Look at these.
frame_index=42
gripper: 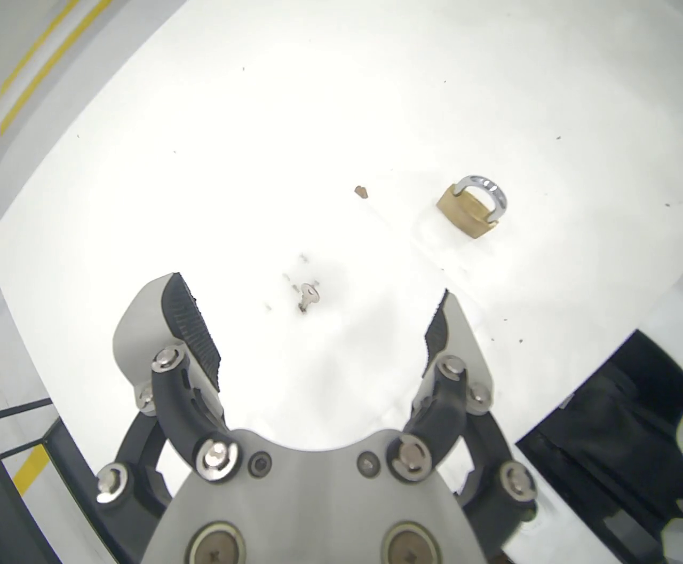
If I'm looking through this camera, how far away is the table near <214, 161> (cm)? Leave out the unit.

26.1

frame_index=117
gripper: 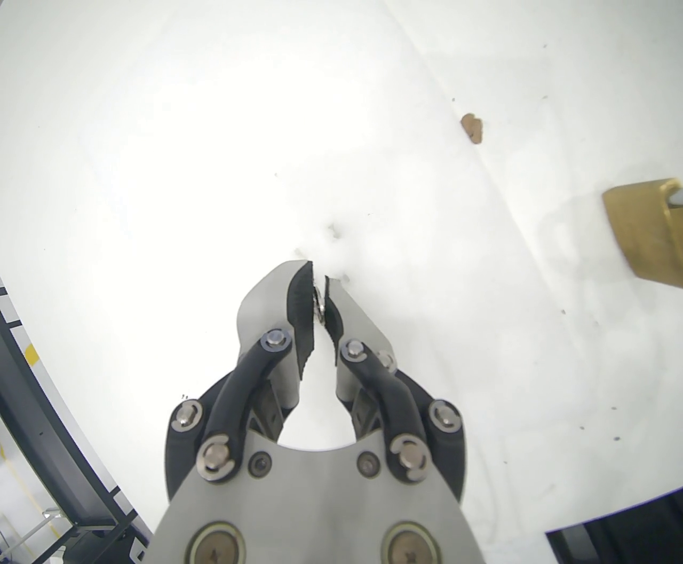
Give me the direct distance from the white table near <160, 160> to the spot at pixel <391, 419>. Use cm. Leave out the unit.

19.3

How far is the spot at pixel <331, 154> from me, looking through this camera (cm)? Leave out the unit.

13.4

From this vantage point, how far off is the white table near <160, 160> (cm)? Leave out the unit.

16.0

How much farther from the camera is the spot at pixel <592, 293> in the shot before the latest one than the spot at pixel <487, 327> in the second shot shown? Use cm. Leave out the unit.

6.4

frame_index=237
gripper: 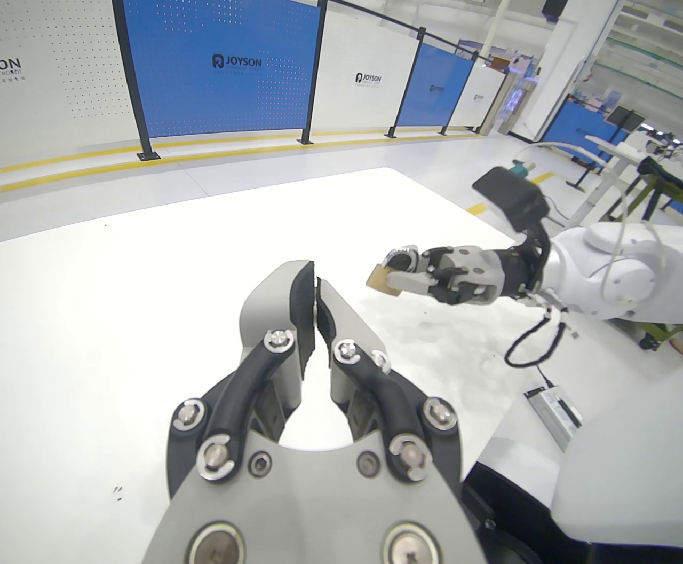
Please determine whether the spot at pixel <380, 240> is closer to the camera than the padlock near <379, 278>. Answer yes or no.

no

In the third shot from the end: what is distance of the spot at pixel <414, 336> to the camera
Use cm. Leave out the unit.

21.5

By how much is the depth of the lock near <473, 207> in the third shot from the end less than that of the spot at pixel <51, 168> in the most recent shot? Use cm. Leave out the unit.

122.2

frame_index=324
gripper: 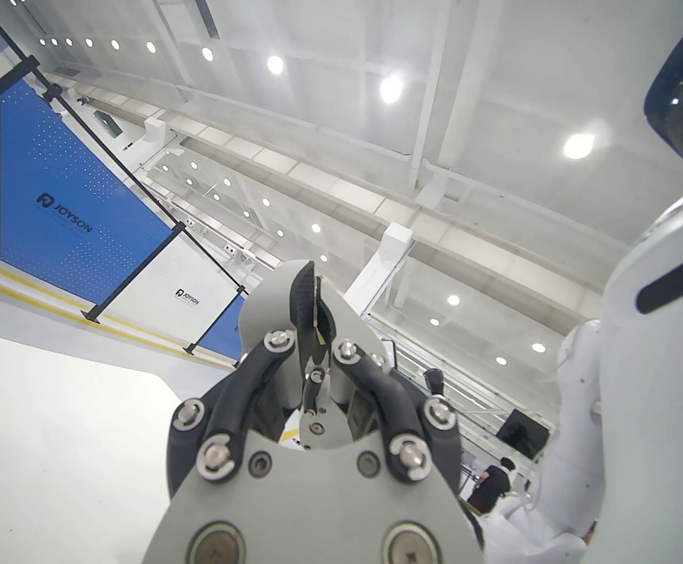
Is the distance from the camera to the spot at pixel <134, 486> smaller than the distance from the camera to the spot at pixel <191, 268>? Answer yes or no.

yes

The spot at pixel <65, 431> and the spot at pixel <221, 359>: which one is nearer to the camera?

spot at pixel <65, 431>

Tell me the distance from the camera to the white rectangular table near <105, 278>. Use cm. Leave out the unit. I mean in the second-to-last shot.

32.9

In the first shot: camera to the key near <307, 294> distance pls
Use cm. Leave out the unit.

23.0

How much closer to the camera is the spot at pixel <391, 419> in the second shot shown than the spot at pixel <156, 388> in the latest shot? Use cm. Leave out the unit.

54.8

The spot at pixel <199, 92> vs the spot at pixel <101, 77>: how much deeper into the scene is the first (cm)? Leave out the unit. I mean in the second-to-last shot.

38.8

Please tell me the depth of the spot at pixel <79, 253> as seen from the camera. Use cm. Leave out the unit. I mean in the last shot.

179.7

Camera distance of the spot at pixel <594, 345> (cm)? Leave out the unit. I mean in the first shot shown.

19.2

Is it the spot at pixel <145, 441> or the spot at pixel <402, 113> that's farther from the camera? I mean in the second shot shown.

spot at pixel <145, 441>

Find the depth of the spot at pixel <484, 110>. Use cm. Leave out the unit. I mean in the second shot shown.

11.4

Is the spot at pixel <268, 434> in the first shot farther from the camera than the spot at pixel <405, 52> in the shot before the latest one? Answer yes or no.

no

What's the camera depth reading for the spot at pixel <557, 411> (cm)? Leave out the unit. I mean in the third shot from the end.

13.0

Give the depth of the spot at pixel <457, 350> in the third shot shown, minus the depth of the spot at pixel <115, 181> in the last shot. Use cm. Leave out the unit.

-142.0

